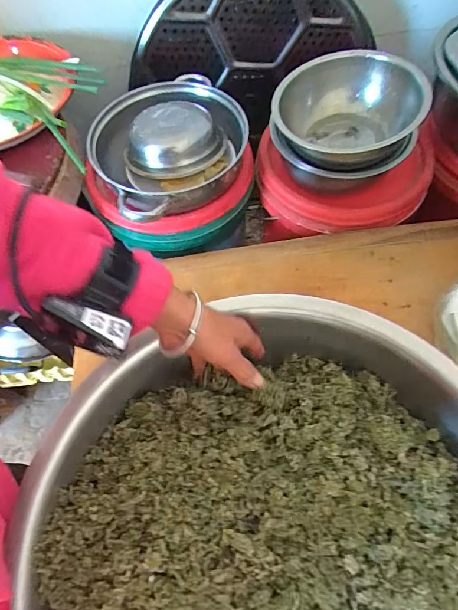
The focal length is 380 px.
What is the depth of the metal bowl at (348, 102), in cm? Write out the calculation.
Endpoints: (277, 127), (425, 74)
Actual span ≈ 24.6 cm
Span in pixels = √((425 - 277)² + (127 - 74)²) = 157 px
Distance from the camera = focal length · actual span / span in pixels = 380 · 24.6 / 157 = 59.5 cm
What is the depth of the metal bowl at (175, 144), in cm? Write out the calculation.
Endpoints: (127, 140), (226, 140)
Actual span ≈ 16.7 cm
Span in pixels = 226 - 127 = 99 px
Distance from the camera = focal length · actual span / span in pixels = 380 · 16.7 / 99 = 64.1 cm
